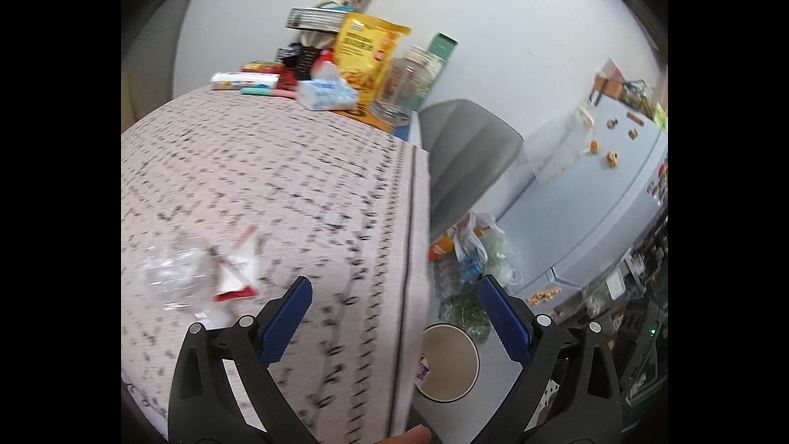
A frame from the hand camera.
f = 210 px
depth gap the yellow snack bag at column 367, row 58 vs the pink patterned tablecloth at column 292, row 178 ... 24 cm.
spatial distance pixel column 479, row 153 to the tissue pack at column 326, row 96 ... 53 cm.
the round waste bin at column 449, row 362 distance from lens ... 59 cm.
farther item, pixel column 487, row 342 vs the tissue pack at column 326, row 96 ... Pixel column 487, row 342.
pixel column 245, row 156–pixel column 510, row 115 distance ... 103 cm.
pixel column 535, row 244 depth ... 85 cm.
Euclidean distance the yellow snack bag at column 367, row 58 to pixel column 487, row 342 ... 148 cm.
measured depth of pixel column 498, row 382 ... 84 cm.
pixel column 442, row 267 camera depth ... 117 cm.
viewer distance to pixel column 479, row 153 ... 68 cm.
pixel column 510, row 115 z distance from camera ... 79 cm.
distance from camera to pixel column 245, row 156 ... 23 cm.
